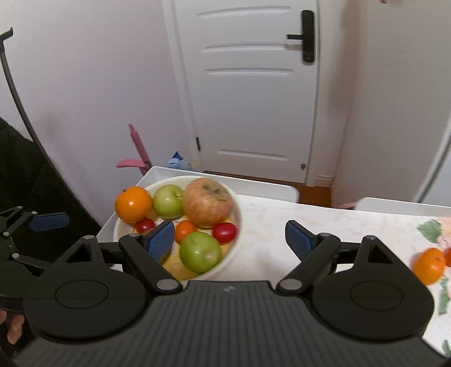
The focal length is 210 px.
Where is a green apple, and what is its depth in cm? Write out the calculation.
Pixel: (199, 253)
Endpoints: (187, 235), (212, 268)
Apparent size = √((212 − 187)² + (268 − 235)²) = 41 px
Real size ≈ 5.0 cm
Distance from the camera = focal length × real size ÷ apparent size = 210 × 5.0 ÷ 41 = 25.6 cm
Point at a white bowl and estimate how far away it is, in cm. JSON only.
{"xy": [123, 228], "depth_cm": 29.3}
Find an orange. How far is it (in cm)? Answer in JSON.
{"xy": [134, 203], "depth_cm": 27.3}
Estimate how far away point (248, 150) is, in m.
1.388
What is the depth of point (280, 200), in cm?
34.1
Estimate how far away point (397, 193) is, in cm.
41.3
